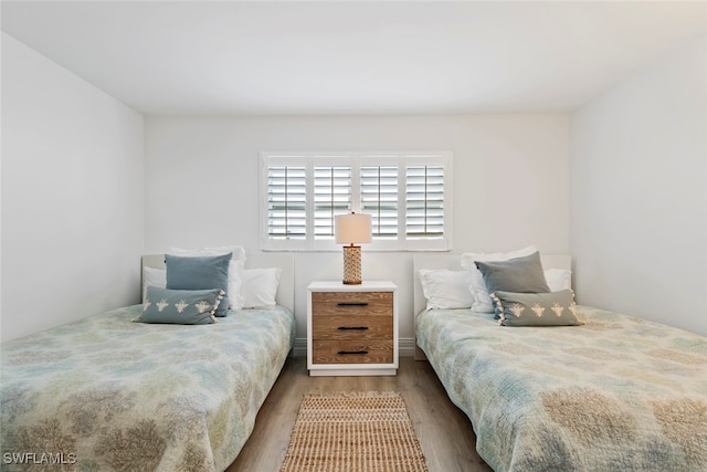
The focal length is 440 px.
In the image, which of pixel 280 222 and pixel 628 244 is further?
pixel 280 222

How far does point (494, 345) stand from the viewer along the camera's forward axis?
239 centimetres

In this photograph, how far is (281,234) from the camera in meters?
4.15

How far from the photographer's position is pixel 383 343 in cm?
356

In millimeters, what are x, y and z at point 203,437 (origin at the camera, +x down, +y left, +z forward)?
(743, 553, 1624)

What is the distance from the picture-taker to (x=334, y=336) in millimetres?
3553

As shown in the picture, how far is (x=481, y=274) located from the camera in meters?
3.48

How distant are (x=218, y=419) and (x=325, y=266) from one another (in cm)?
240

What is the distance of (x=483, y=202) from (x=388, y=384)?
6.23 feet

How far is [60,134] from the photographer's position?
9.91 ft

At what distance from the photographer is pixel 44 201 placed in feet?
9.40

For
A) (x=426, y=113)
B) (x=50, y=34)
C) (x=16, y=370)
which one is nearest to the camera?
(x=16, y=370)

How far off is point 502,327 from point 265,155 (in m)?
2.60

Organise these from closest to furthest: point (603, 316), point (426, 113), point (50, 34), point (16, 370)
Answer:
point (16, 370) → point (50, 34) → point (603, 316) → point (426, 113)

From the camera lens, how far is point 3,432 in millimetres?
1657

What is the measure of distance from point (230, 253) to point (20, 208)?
138 centimetres

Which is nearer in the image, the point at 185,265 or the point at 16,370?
the point at 16,370

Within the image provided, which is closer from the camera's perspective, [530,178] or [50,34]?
[50,34]

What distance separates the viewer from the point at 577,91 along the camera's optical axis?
3.52m

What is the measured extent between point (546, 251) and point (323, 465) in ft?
9.67

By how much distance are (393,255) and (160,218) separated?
2.25 metres

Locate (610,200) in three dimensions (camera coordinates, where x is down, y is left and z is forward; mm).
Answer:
(-282, -2050, 3506)

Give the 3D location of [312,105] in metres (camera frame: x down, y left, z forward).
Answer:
(-1.14, 0.36, 3.83)
